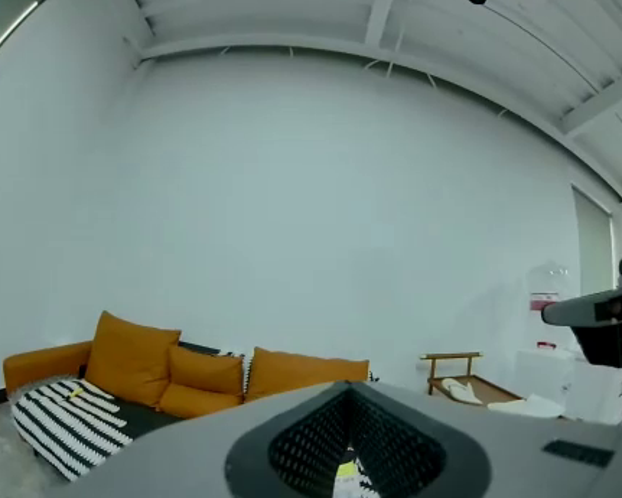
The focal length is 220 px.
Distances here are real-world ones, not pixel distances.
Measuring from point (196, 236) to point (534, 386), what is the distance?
6.580 feet

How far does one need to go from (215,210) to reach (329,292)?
767 millimetres

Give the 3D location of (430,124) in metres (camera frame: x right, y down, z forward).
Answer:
(0.812, -0.911, 1.308)

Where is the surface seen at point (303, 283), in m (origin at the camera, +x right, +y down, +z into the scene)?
(-0.039, 0.175, 1.098)

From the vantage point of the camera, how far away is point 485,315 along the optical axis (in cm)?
103.5

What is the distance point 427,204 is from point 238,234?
1.091m

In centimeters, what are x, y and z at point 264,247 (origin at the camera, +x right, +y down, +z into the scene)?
(-24.0, -0.9, 113.9)

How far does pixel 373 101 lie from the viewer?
1347mm

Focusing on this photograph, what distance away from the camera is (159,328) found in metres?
1.058

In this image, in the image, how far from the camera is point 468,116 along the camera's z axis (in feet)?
4.393

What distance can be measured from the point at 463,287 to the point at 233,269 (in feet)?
4.291

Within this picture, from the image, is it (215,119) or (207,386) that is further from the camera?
(215,119)

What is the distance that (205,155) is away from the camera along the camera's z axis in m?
1.267

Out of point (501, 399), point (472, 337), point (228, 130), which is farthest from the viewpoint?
point (228, 130)

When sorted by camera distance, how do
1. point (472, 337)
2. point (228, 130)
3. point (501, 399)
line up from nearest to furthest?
1. point (501, 399)
2. point (472, 337)
3. point (228, 130)

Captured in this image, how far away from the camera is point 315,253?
1.128 meters

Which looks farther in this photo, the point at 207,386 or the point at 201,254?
the point at 201,254

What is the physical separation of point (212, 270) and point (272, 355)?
535mm

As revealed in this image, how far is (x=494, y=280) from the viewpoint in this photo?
3.524 ft

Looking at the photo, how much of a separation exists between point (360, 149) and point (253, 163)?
63.5cm

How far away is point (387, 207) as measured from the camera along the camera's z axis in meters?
1.176

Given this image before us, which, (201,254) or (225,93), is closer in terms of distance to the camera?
(201,254)

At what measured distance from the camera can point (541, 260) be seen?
1087 mm
